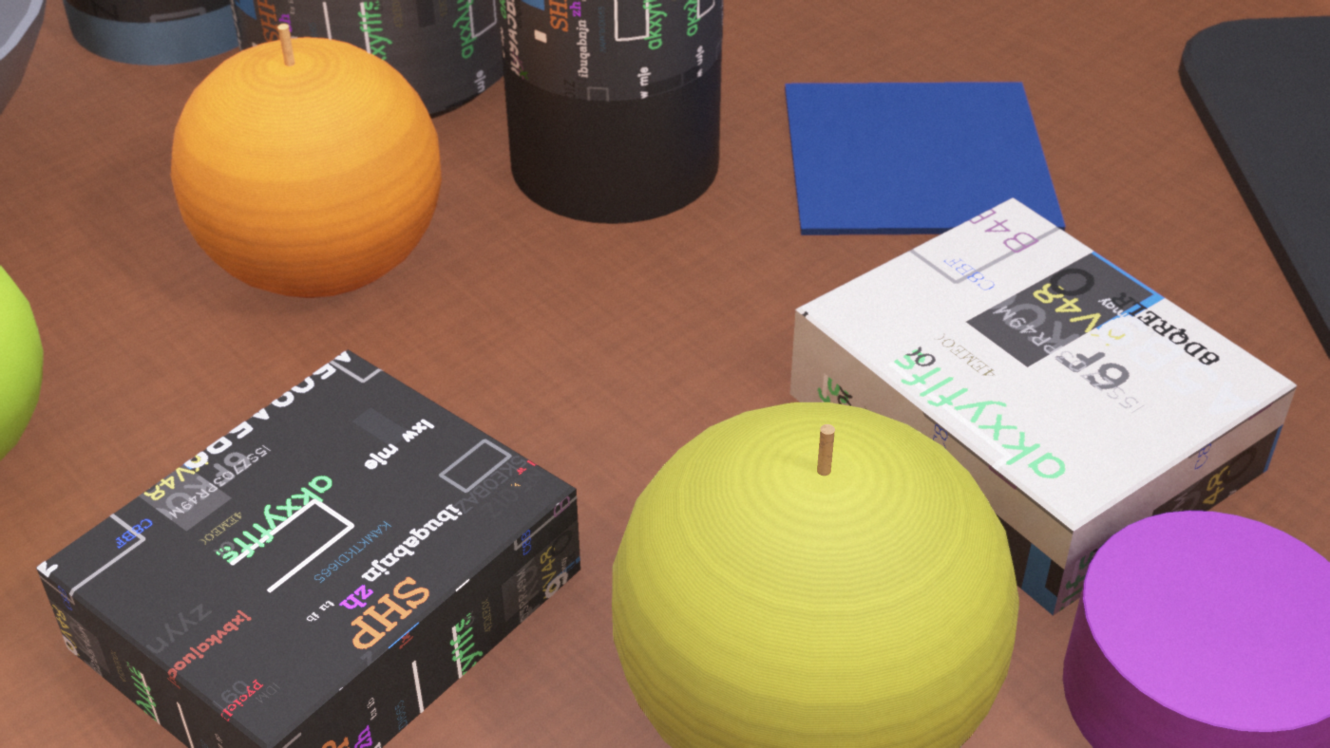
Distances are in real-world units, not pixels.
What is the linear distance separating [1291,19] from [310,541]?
1.156 ft

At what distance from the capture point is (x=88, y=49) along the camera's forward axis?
525mm

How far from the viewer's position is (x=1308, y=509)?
381mm

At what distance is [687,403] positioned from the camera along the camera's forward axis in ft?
1.336

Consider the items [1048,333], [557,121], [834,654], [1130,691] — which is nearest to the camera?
[834,654]

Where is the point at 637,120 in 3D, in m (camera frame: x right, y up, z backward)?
(-0.007, 0.066, -0.438)

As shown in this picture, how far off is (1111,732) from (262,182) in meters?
0.225

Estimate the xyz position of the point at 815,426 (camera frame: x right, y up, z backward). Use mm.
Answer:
(27, -10, -303)

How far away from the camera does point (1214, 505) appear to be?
38.0cm

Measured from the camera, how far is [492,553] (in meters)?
0.336

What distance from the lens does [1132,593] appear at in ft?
1.080

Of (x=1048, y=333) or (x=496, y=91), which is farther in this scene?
(x=496, y=91)

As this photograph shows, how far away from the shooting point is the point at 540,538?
1.138 feet

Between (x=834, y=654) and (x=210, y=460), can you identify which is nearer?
(x=834, y=654)

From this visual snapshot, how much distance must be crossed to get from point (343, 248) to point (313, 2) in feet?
0.303

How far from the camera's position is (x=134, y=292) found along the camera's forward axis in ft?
1.439

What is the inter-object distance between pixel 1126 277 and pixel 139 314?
248 millimetres
